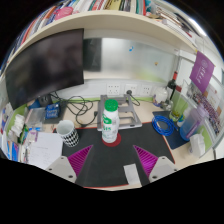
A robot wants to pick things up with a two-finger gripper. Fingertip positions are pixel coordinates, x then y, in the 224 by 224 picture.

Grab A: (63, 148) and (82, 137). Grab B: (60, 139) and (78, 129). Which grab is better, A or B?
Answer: B

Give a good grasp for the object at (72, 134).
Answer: [[58, 136], [76, 126]]

